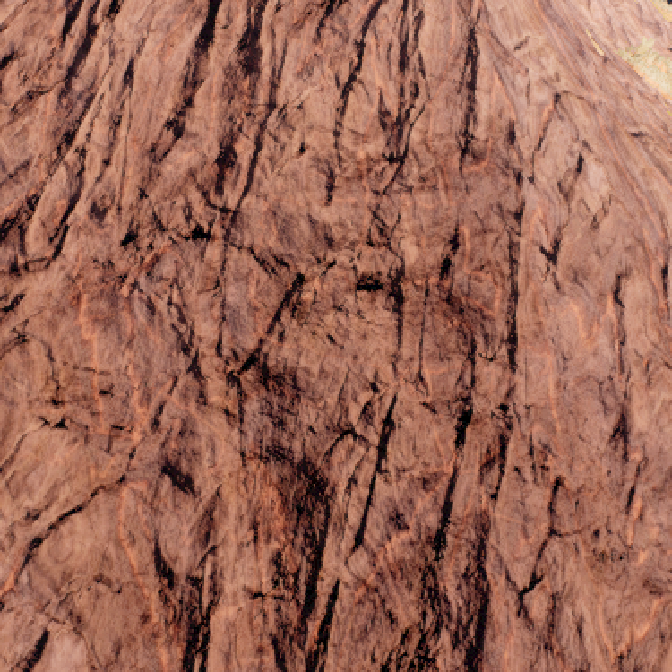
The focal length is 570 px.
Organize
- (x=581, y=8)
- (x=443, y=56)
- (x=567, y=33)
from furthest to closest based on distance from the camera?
(x=581, y=8) > (x=567, y=33) > (x=443, y=56)

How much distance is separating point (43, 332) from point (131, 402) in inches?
26.2

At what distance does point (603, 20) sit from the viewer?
315 inches

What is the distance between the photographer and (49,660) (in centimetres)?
306

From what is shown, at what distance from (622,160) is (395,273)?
6.36ft

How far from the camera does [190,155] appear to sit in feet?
11.3

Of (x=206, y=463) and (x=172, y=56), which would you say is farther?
(x=172, y=56)

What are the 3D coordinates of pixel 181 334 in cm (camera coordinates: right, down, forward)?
(-87, -3, 329)

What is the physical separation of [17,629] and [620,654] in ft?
9.99

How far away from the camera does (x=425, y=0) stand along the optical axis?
3444 mm

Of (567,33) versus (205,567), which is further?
(567,33)

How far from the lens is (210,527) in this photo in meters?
3.20

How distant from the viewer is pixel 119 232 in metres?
3.39

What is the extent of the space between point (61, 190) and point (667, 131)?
4948mm

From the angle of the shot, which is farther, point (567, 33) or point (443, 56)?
point (567, 33)

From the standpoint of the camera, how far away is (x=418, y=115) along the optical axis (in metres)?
3.36

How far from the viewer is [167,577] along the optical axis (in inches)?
124

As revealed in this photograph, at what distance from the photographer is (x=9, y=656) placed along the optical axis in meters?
3.04

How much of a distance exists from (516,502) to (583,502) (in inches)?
14.6

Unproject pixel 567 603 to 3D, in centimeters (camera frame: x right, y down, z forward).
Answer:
(121, 136, 318)

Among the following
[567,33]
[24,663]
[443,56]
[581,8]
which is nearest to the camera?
[24,663]

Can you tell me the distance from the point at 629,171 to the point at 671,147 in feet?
3.95

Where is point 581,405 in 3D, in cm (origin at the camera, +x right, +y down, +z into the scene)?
(139, 37, 329)
